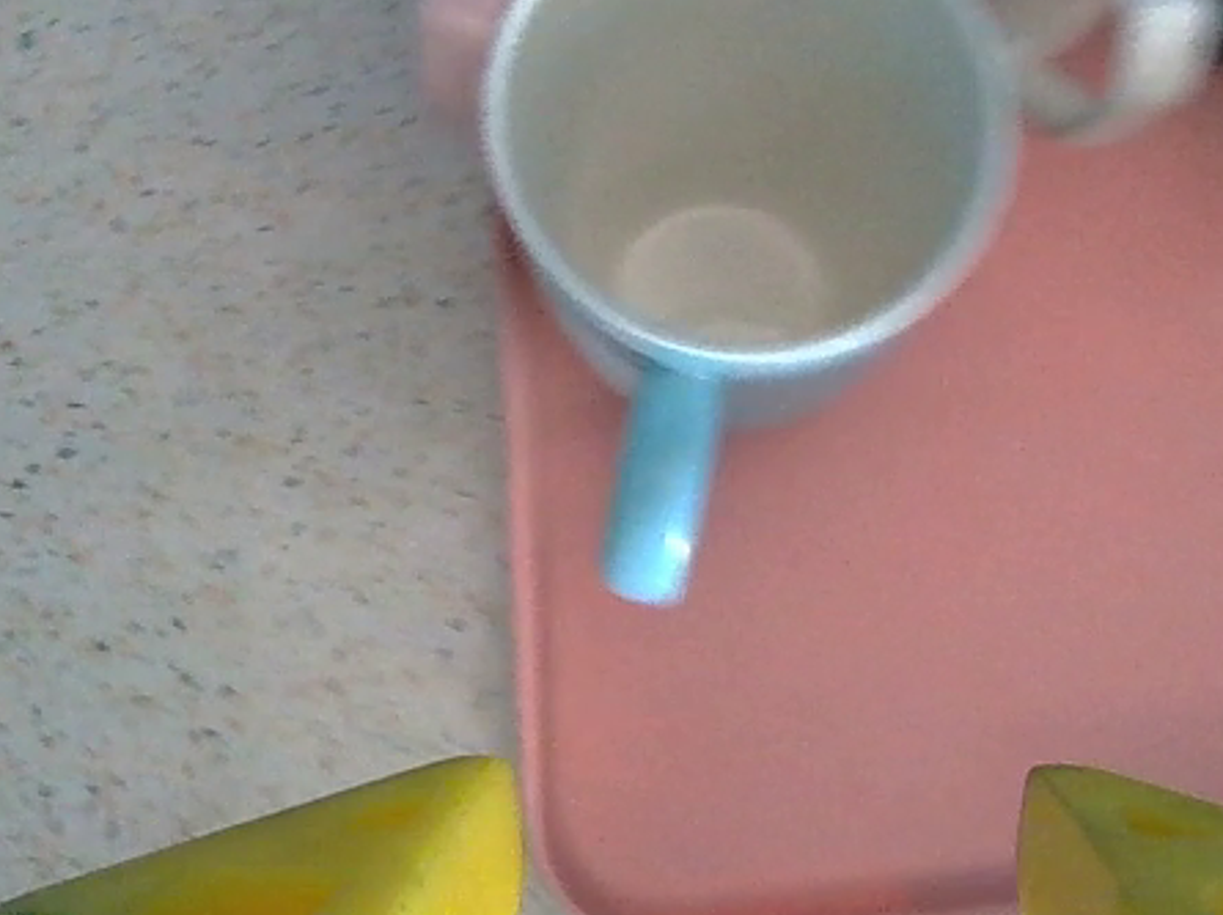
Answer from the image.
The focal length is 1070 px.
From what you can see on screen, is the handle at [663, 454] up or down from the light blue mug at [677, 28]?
down
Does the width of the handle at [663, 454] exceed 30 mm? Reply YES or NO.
NO
